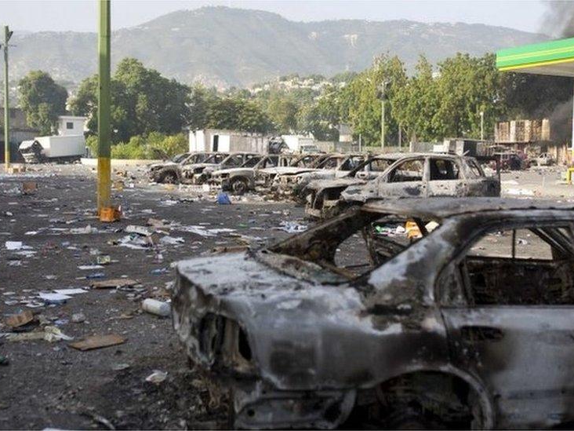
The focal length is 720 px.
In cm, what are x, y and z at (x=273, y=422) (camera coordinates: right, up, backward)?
(-6, -96, -336)

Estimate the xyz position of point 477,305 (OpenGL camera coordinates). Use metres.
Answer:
(0.98, -0.46, -3.67)

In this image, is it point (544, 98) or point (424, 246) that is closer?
point (424, 246)

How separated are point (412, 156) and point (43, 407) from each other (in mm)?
10787

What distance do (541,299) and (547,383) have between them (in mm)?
1068

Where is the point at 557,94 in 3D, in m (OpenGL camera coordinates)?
(27.60, 12.34, -72.91)

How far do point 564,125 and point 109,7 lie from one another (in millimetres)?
64014

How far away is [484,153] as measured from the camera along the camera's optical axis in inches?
1803

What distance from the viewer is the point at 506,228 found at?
3948 mm

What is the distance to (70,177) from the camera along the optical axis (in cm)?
3517

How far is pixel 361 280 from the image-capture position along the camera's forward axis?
370cm

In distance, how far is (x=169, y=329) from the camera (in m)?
6.51

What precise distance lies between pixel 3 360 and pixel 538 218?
13.2 feet

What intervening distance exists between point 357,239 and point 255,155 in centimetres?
1502

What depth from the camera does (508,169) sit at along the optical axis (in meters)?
52.0

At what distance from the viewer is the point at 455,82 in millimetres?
66817

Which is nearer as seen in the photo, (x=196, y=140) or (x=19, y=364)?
(x=19, y=364)

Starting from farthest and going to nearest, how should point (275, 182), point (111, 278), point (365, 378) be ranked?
1. point (275, 182)
2. point (111, 278)
3. point (365, 378)

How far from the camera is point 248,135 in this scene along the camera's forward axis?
4747cm

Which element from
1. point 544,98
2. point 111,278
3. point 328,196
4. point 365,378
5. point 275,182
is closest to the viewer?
point 365,378

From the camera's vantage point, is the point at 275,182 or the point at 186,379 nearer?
the point at 186,379

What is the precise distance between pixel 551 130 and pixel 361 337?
240 ft

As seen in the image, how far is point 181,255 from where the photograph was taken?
1080cm
